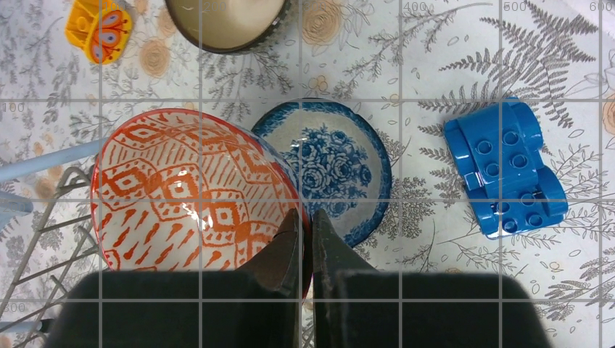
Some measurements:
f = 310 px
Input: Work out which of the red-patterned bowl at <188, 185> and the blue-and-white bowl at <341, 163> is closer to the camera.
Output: The red-patterned bowl is closer.
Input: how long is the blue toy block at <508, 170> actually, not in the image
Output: 94 mm end to end.
